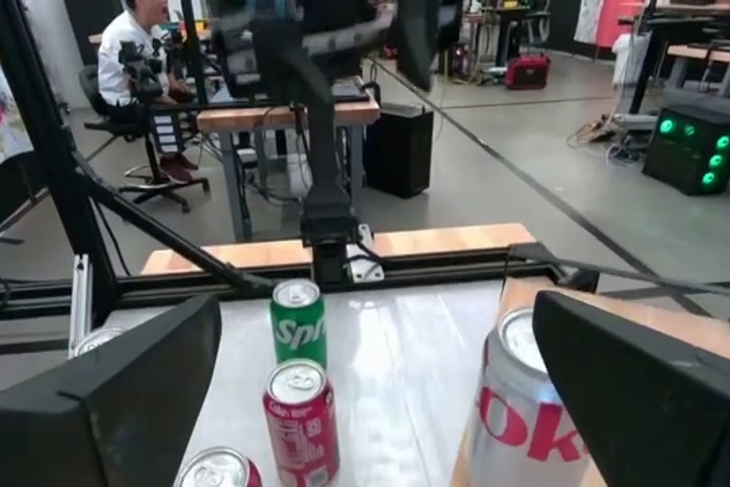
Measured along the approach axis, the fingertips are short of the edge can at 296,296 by 35.6 centimetres.
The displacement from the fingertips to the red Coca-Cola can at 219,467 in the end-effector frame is 10.1 centimetres to the left, 21.4 centimetres down and 14.8 centimetres forward.
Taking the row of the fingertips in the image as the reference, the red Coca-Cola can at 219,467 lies below it.
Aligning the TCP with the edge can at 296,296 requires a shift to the left.
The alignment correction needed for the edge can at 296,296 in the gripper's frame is 6.2 centimetres to the left and 18.0 centimetres down.
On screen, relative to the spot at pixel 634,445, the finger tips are higher.
